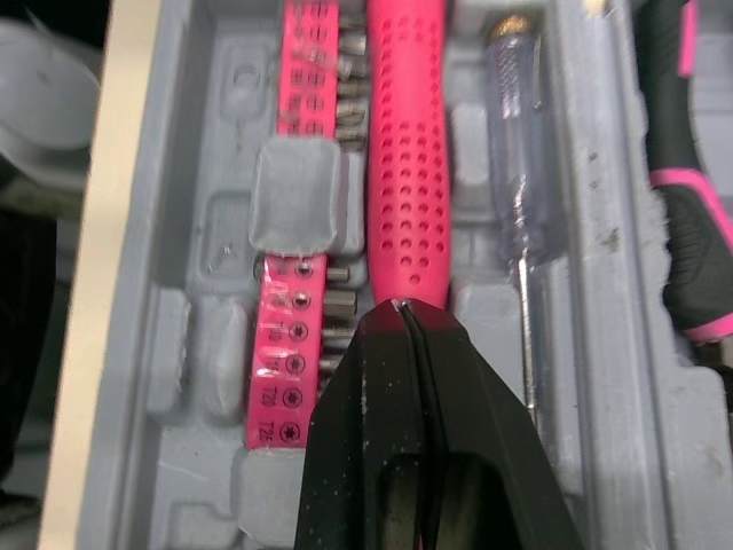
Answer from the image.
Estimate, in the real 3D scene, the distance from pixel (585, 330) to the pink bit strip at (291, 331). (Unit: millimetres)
68 millimetres
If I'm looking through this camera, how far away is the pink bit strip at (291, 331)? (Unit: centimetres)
10.6 centimetres
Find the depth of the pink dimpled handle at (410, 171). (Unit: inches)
4.4 inches
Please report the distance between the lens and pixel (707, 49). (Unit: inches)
5.3 inches
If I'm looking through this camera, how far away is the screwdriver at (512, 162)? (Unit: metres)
0.119 metres
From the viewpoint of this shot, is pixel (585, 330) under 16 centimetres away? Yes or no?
yes
